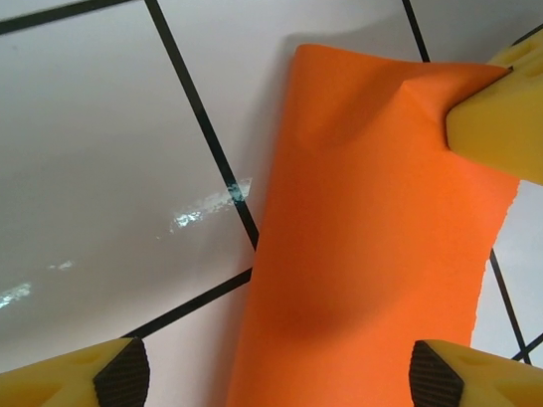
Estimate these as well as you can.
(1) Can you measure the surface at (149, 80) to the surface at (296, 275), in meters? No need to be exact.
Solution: Roughly 0.08 m in a straight line.
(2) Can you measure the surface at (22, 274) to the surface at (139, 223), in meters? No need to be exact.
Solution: Roughly 0.04 m in a straight line.
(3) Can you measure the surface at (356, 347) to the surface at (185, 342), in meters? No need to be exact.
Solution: Roughly 0.06 m in a straight line.
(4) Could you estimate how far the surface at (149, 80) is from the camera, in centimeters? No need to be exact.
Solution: The camera is 13 cm from the surface at (149, 80).
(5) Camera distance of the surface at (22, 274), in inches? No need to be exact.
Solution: 5 in, roughly.
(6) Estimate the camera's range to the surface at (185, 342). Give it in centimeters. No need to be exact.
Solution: Its depth is about 13 cm.
